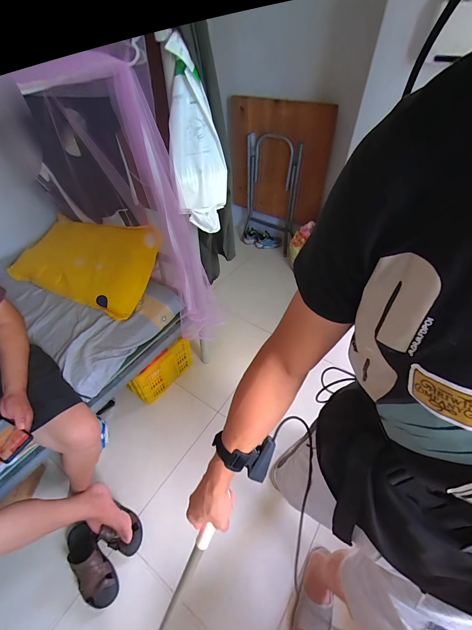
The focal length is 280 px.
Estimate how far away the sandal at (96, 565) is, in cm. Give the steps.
Endpoints: (70, 528), (109, 605)
Real size ~ 30.3 cm
Apparent size = sqrt((109 - 70)**2 + (605 - 528)**2) = 86 px
Depth = focal length * real size / apparent size = 280 * 30.3 / 86 = 98.7 cm
